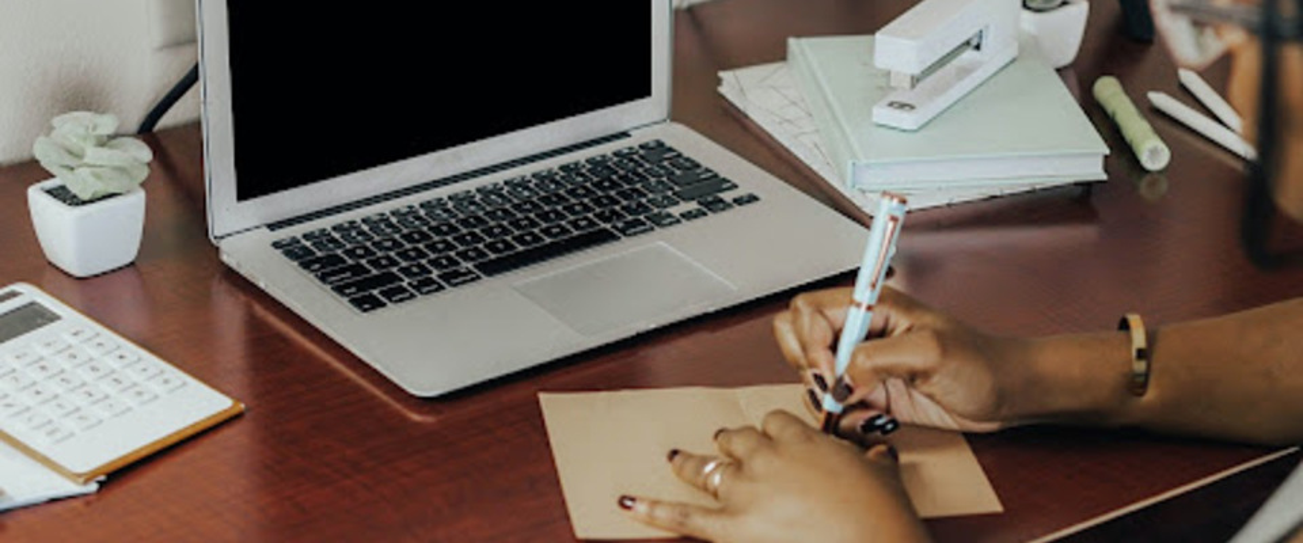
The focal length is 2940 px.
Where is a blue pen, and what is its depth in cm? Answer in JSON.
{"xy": [866, 293], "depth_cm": 156.4}
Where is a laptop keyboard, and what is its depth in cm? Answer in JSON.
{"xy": [512, 226], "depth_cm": 176.1}
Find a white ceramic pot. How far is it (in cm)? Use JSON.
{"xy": [87, 230], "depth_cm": 168.8}
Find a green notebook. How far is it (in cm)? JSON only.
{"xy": [958, 136], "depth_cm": 186.5}
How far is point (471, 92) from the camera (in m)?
1.793
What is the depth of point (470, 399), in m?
1.604
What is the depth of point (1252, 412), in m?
1.609
